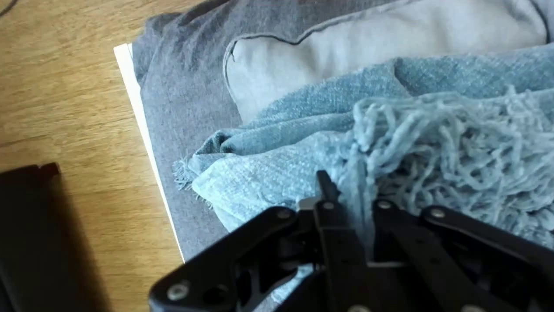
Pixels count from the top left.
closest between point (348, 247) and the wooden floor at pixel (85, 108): Point (348, 247)
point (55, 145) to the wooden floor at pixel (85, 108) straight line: 25cm
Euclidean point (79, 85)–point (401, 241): 147cm
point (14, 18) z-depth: 129cm
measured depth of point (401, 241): 10cm
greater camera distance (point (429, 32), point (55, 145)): Point (55, 145)
